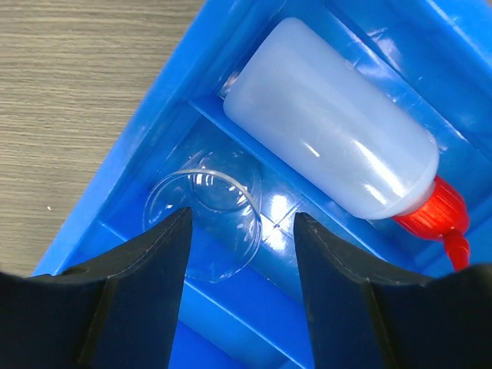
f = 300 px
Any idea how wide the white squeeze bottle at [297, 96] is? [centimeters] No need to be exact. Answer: approx. 5 cm
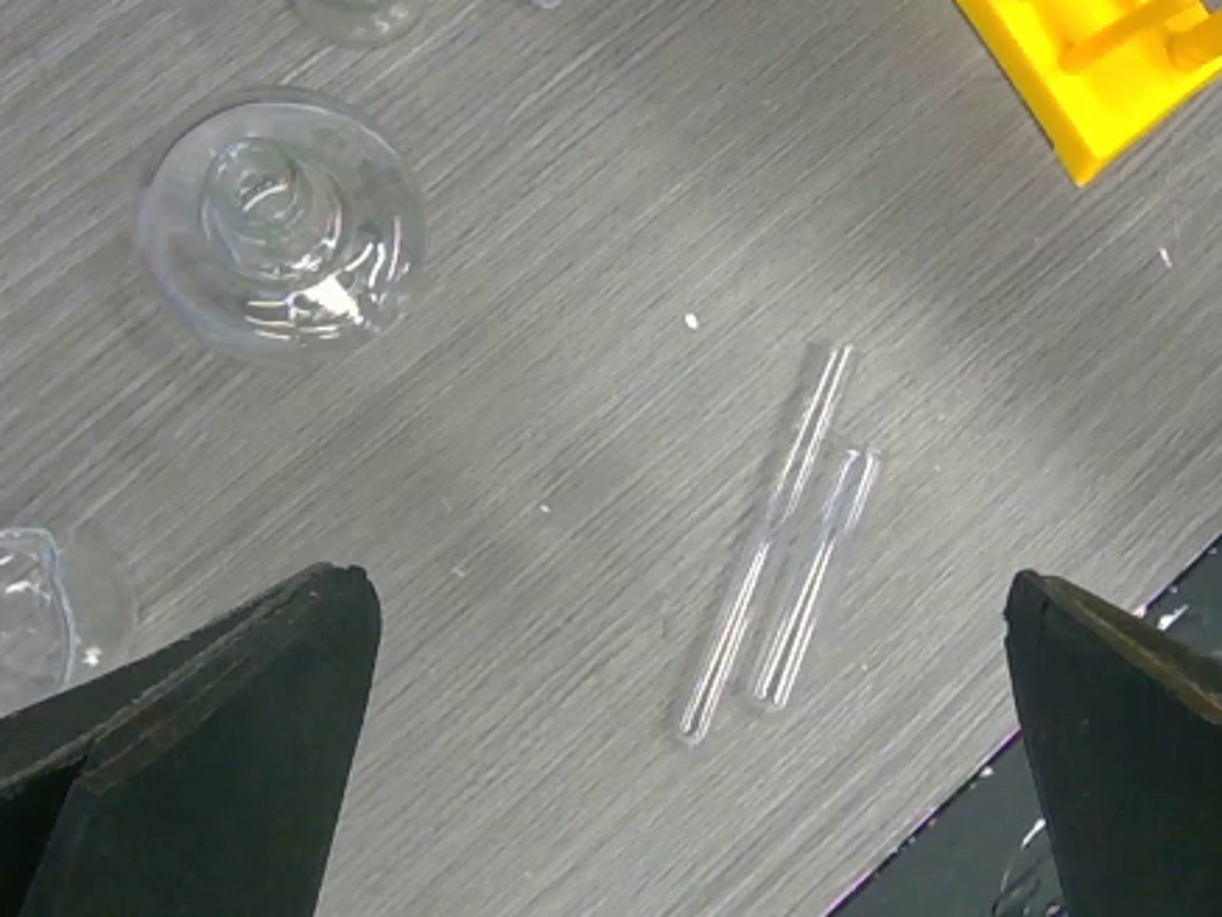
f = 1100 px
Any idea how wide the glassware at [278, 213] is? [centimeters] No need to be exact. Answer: approx. 7 cm
